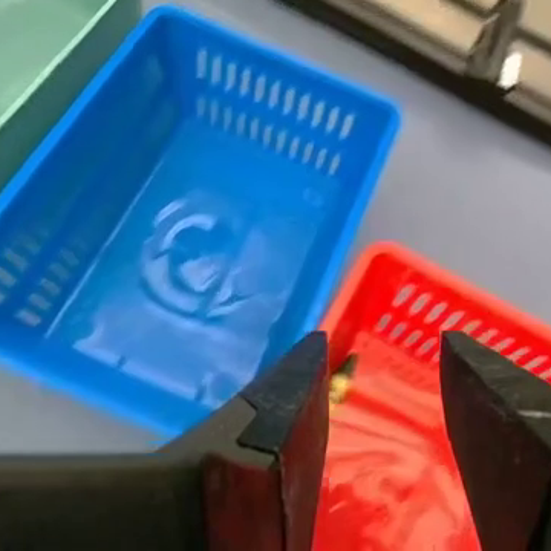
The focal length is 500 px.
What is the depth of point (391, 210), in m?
0.255
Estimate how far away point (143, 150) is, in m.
0.223
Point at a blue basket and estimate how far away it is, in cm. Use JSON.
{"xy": [138, 276], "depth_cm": 21.6}
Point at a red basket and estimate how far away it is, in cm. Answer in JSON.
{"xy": [394, 502], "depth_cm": 20.1}
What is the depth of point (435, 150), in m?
0.273
